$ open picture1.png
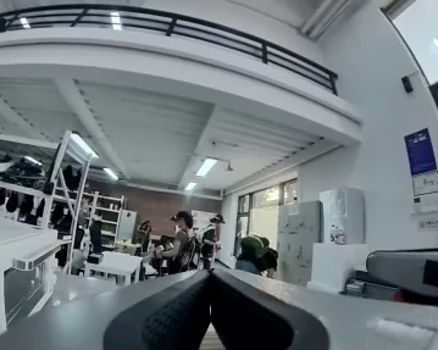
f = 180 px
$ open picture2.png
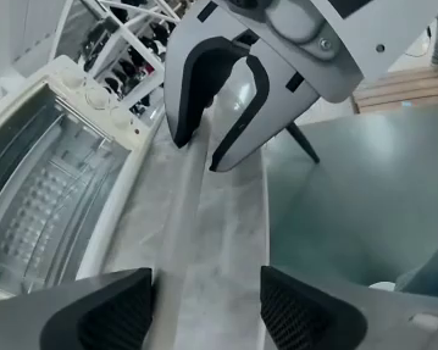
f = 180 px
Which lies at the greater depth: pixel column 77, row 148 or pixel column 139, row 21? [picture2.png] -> pixel column 139, row 21
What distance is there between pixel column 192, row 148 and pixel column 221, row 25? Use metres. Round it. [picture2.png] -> 0.1 m
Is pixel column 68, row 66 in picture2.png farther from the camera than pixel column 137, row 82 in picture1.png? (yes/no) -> no
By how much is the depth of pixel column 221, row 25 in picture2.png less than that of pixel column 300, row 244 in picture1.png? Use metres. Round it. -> 2.3 m
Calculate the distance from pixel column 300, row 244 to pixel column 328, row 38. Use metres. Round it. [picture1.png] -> 3.7 m
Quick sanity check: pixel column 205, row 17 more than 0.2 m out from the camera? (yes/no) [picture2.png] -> no
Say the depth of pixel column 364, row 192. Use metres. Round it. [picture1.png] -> 2.1 m
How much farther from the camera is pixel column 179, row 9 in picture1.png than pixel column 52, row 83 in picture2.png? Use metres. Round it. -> 2.0 m
